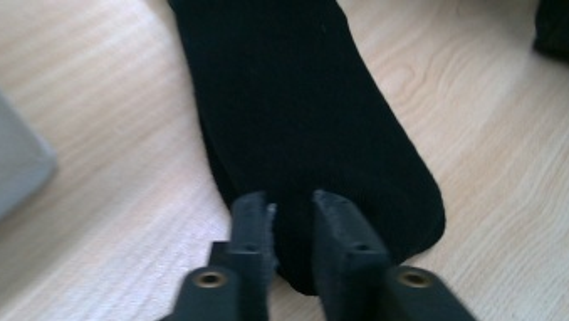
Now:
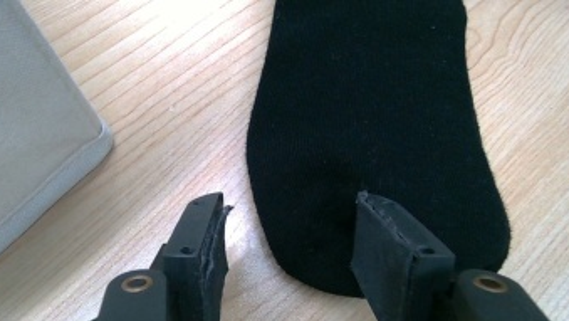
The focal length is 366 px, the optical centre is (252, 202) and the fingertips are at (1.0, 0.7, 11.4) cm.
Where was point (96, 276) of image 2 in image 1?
[34, 304]
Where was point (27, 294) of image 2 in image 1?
out of view
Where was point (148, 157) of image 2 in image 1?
[93, 179]
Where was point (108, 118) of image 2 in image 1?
[52, 140]
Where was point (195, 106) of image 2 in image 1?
[143, 130]
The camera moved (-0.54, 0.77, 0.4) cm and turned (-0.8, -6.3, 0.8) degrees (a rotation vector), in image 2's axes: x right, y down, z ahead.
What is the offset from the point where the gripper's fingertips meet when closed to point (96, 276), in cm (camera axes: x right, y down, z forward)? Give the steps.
Match in image 1: (34, 304)
Lens distortion: small
Without the rotation = (34, 304) rotated by (0.8, 6.3, -0.8) degrees = (87, 296)
Shift in y = 296 - 276 = 20 px
Pixels from centre = 296 - 202 = 94 px
Depth = (focal length * move down - pixels from centre * move ahead) / shift = (366 * 0.77 - 94 * 0.4) / 20 = (281.82 - 37.6) / 20 = 244.22 / 20 = 12.2 cm
Right of the camera = (x - centre x) * depth / focal length = (96 - 252) * 12.2 / 366 = -5.2 cm
Down from the camera = (y - centre y) * depth / focal length = (276 - 202) * 12.2 / 366 = 2.5 cm
From the fingertips = (right, down, depth) - fingertips = (-5.2, 2.5, 12.2) - (1.0, 0.7, 11.4) = (-6.2, 1.8, 0.8) cm
Would closing now pinch that exact spot? no
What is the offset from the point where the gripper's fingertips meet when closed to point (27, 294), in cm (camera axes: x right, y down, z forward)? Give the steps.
Match in image 1: out of view, so can't triangulate
Depth ~ 12.0 cm
Right of the camera = (x - centre x) * depth / focal length = (27 - 252) * 12.0 / 366 = -7.4 cm
Down from the camera = (y - centre y) * depth / focal length = (294 - 202) * 12.0 / 366 = 3.0 cm
From the fingertips = (right, down, depth) - fingertips = (-7.4, 3.0, 12.0) - (1.0, 0.7, 11.4) = (-8.4, 2.3, 0.6) cm
Would closing now pinch that exact spot? no
